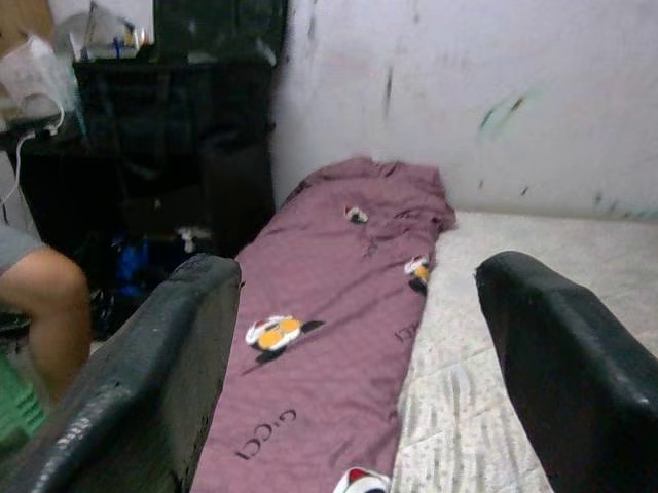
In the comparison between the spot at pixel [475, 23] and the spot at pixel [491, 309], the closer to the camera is the spot at pixel [491, 309].
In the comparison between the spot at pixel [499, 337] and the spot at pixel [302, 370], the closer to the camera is the spot at pixel [499, 337].
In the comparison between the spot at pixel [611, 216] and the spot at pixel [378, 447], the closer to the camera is the spot at pixel [378, 447].
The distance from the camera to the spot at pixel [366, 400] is 56.9 centimetres.
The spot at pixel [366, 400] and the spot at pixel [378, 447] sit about 7.0 centimetres from each other.
